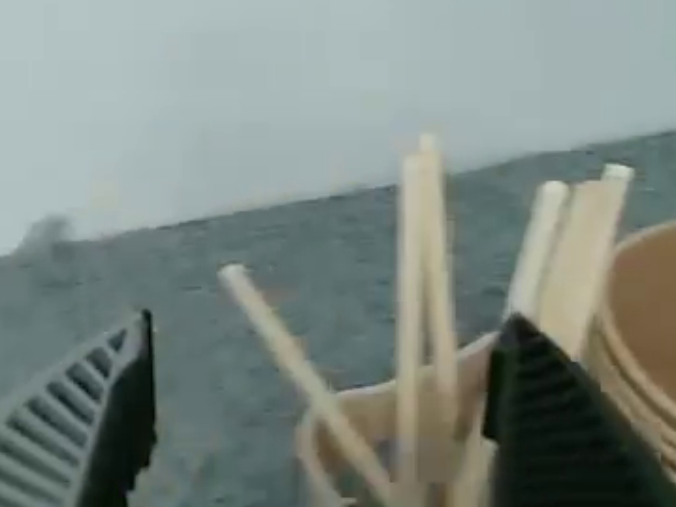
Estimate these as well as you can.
How much is the distance from the surface at 2,317 to the surface at 44,306? (in centimeters) Return JSON.
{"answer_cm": 2.2}
depth of the surface at 44,306
(in centimeters) Return JSON.
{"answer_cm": 43.9}
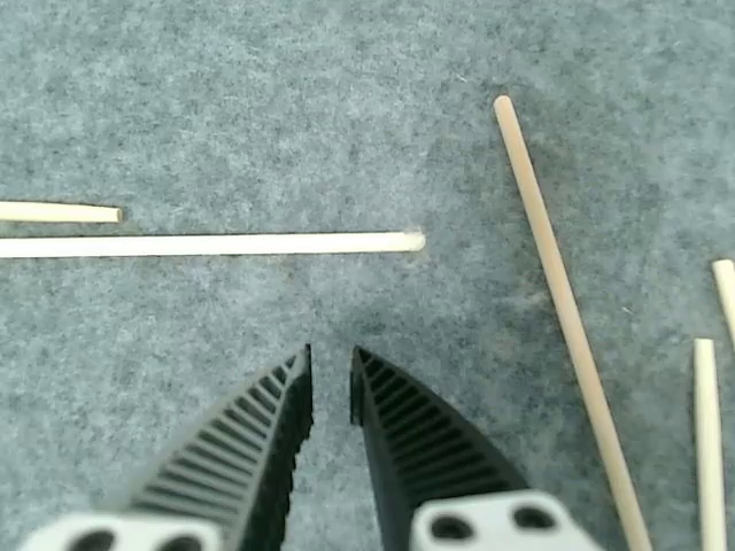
How much is the distance from the surface at 47,377 to the surface at 211,160? (in centimeters) Return JSON.
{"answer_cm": 9.3}
depth of the surface at 211,160
(in centimeters) Return JSON.
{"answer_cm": 18.4}
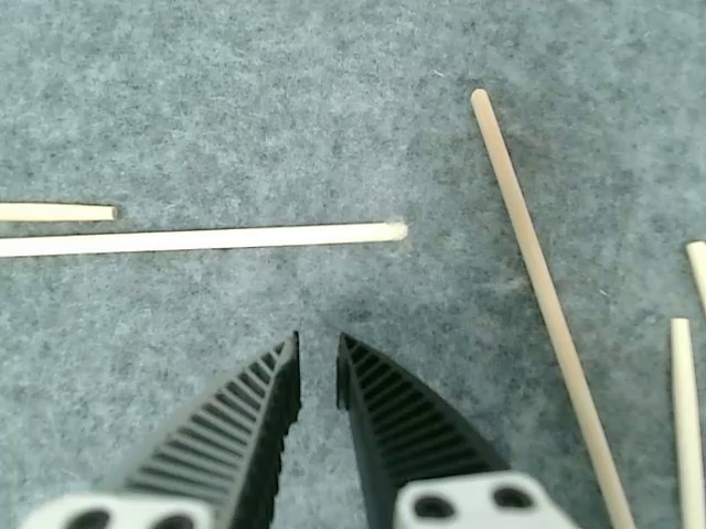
How much is the distance from the surface at 114,355 to the surface at 513,212? (in centimeters) Return JSON.
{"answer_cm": 15.1}
depth of the surface at 664,262
(in centimeters) Return JSON.
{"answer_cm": 18.0}
